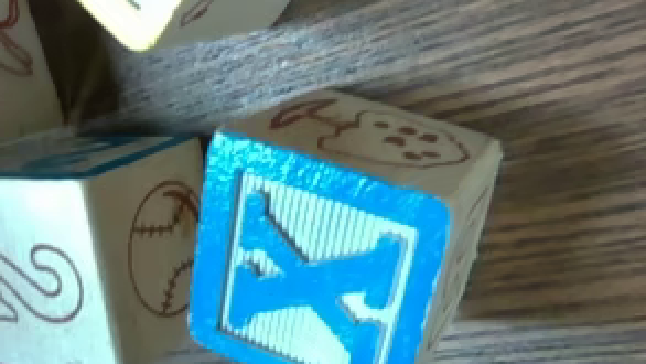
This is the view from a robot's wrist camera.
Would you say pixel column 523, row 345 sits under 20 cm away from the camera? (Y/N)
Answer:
Y.
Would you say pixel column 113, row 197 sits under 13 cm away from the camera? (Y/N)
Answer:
Y.
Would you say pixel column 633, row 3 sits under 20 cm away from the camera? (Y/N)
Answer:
Y.
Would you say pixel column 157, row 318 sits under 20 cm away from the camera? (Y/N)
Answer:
Y.
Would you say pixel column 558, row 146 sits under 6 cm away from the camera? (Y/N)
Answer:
N.
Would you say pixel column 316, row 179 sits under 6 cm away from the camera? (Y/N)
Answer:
N.
